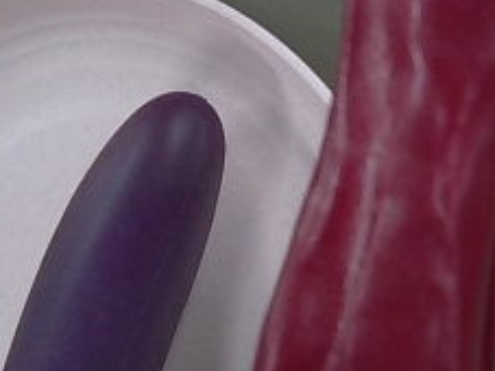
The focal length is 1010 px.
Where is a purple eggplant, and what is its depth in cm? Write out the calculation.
Location: (118, 269)
Edges: (21, 321), (160, 367)
Size in the image = √((160 − 21)² + (367 − 321)²) = 146 px
Actual size ≈ 4.0 cm
Distance = focal length × actual size / size in the image = 1010 × 4.0 / 146 = 27.7 cm
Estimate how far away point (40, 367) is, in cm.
26.7
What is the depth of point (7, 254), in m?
0.315
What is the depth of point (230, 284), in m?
0.296
